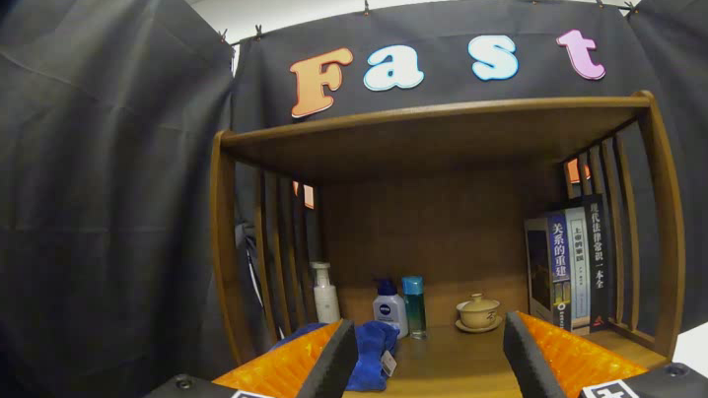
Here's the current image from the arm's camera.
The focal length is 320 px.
Looking at this photo, what's the depth of point (429, 111)? Answer: 329 mm.
how far is point (676, 203) from point (206, 106) in real life Answer: 1494 mm.
need distance point (366, 26) to point (669, 111) Answer: 1435 mm.
Determine whether point (676, 203) is positioned farther from the camera than point (366, 26). Answer: No.
When you look at this photo, can you tell me which of the two, point (525, 48) or point (206, 106), is positioned farther away from the camera that took it? Answer: Point (206, 106).
How far does point (669, 111) lie from the point of view of this shot? Answer: 812 mm.
